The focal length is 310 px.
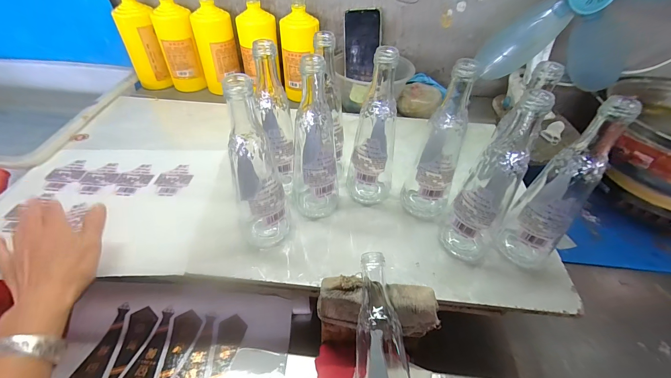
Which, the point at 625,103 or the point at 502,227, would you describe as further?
the point at 502,227

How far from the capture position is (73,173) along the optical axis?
0.504 meters

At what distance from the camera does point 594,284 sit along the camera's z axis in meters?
0.537

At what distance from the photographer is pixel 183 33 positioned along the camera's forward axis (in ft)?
2.172

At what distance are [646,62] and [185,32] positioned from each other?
97.5cm

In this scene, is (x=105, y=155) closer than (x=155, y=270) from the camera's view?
No

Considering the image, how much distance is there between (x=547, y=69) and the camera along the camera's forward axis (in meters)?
0.330

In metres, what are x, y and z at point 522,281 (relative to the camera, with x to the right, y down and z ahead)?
(0.238, 0.118, 0.393)

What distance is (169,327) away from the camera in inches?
17.26

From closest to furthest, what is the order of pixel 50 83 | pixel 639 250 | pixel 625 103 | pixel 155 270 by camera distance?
1. pixel 625 103
2. pixel 155 270
3. pixel 639 250
4. pixel 50 83

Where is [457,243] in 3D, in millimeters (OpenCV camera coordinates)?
(165, 74, 419)

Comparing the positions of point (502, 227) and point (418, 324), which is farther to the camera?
point (502, 227)

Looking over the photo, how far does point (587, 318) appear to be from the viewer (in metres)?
0.487

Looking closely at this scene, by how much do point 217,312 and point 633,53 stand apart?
97.2 centimetres

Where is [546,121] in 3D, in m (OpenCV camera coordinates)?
(0.415, -0.133, 0.610)

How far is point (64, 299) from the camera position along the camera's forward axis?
0.302 m

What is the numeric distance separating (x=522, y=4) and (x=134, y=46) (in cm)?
80.8

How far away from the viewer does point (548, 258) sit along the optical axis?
0.401 m

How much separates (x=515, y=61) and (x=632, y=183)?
0.344 metres

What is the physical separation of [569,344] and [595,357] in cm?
3.1

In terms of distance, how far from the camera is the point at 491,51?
0.576 metres

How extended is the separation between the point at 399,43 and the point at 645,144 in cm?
48.9

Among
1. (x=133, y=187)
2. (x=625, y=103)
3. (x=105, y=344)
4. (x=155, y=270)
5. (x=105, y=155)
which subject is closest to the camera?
(x=625, y=103)
